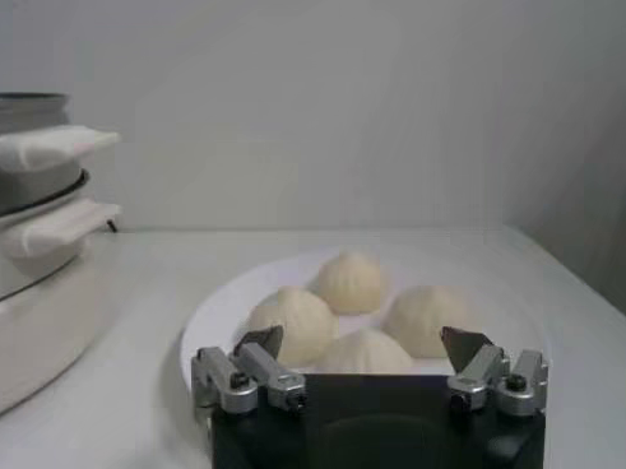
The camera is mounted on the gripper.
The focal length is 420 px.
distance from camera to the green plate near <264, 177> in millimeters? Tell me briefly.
I can't tell, because I don't see any green plate.
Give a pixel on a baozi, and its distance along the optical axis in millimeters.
<351, 281>, 415 millimetres
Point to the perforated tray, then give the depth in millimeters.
I'd need a view that shows the perforated tray, and this one doesn't.
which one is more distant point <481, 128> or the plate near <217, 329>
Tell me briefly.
Point <481, 128> is farther.
